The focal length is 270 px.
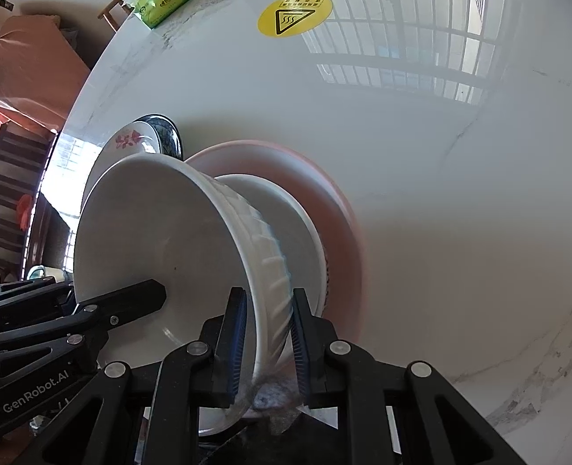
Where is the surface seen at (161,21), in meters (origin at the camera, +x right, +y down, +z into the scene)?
(-0.239, -0.420, 0.375)

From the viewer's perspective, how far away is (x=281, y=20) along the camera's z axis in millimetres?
252

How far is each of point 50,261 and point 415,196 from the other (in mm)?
2626

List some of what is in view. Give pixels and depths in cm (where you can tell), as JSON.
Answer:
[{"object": "white ribbed bowl", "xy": [188, 236], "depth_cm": 14.5}, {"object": "pink plate", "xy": [311, 173]}]

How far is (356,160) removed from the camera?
0.197m

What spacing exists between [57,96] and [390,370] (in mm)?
2418

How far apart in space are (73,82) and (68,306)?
91.20 inches

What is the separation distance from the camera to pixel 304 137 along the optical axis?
0.708ft

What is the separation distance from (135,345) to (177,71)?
1.132 feet

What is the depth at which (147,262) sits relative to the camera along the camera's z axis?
0.468 feet

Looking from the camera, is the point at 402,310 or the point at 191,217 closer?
the point at 191,217

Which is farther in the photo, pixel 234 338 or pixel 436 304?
pixel 436 304

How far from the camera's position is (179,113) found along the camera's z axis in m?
0.283

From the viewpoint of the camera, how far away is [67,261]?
152.4 centimetres

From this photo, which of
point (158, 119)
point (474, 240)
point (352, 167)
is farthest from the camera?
point (158, 119)

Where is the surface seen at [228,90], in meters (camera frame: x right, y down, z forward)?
(-0.060, -0.153, 0.259)

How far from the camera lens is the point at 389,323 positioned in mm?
170

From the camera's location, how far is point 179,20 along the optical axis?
0.346 metres
